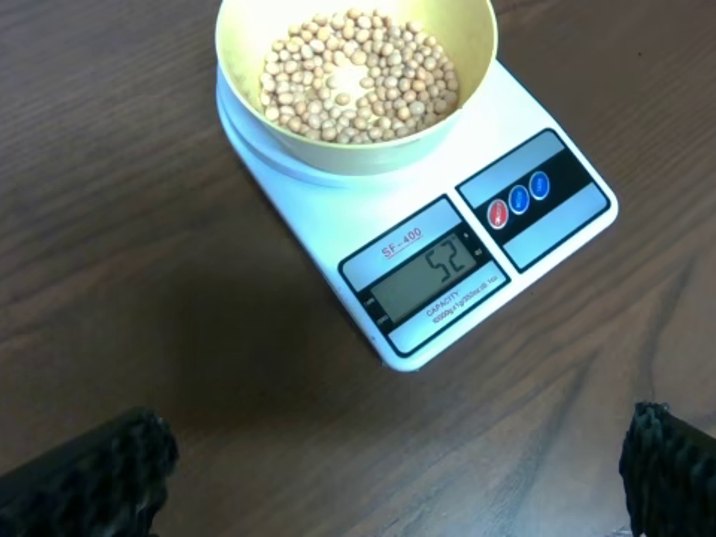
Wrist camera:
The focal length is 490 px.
Along the camera's viewing axis, the point at (530, 228) is 0.242m out.
Of the point at (308, 403) and the point at (149, 452), the more remote from the camera is the point at (308, 403).
Relative to the camera, the point at (143, 299) sits at a depth of 0.255m.
From the look of it, the point at (233, 466) is 0.226m from the camera.
